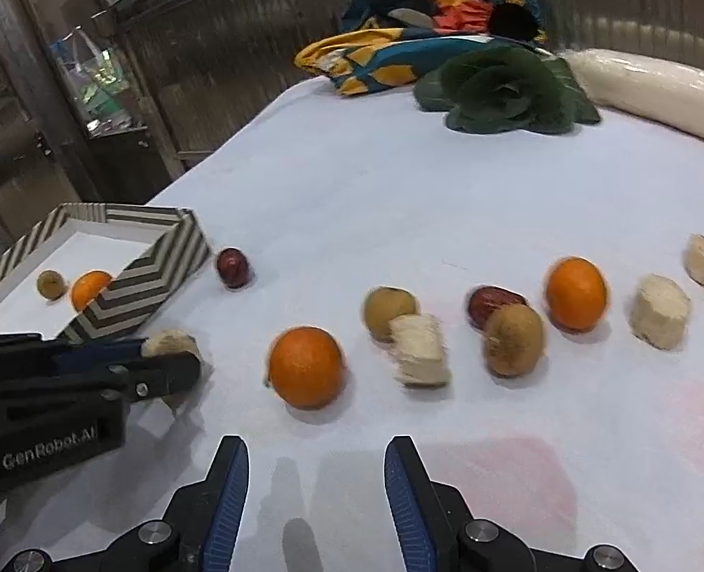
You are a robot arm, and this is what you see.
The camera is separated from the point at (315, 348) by 16 cm.
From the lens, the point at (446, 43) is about 43 cm away.
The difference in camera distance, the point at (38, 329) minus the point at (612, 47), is -20 cm.
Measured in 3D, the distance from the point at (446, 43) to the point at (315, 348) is 42 cm.
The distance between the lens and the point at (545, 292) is 18 cm.
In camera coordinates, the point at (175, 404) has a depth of 19 cm.
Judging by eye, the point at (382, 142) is 37 cm from the camera.
